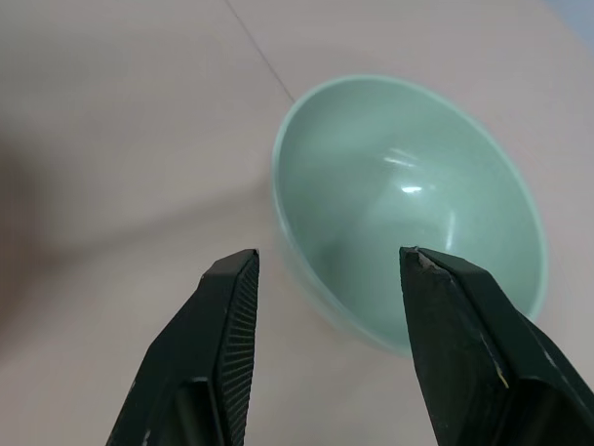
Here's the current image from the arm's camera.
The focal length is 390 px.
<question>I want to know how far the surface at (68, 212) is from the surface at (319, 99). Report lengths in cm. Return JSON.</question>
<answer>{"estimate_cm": 13.2}</answer>
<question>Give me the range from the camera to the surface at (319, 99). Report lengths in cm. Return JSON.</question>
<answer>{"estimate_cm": 19.4}</answer>
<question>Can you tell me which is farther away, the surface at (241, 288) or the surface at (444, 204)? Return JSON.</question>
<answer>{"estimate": "surface at (444, 204)"}</answer>
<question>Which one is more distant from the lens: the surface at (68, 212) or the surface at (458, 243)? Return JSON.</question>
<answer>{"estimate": "surface at (458, 243)"}</answer>
